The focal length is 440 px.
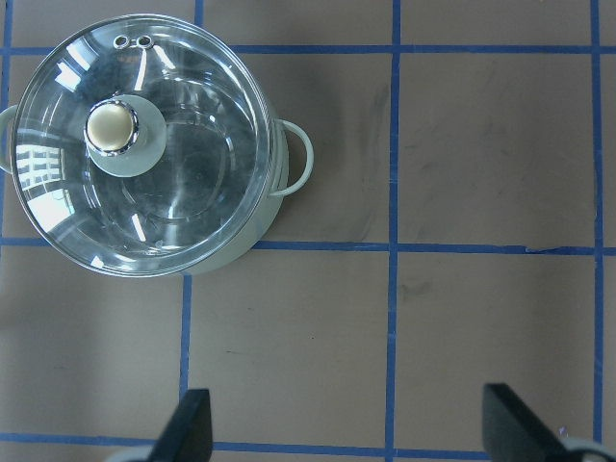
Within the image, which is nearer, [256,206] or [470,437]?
[256,206]

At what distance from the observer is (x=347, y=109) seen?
1.747 feet

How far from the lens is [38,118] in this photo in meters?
0.420

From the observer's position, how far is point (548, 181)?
1.701 ft

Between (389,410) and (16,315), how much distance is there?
464 mm

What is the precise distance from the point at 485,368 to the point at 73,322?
1.616 ft

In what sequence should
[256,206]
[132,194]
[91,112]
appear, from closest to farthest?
[91,112]
[256,206]
[132,194]

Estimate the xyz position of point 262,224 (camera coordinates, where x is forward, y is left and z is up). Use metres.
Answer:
(0.483, 0.056, 0.004)

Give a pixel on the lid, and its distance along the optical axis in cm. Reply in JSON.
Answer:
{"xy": [114, 128], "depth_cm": 34.6}

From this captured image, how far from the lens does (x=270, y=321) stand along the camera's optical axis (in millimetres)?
527

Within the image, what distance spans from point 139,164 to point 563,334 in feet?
1.601

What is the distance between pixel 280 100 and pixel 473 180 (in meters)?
0.248

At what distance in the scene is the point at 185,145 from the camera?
46.9 cm

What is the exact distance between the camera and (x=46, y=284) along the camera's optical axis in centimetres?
54.2

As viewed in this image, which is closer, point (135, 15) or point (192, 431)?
point (192, 431)

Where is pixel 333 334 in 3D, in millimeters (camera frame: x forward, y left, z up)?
(523, -23, -125)

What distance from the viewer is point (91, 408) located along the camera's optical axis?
53.4 cm

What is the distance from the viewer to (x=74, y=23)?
21.76 inches
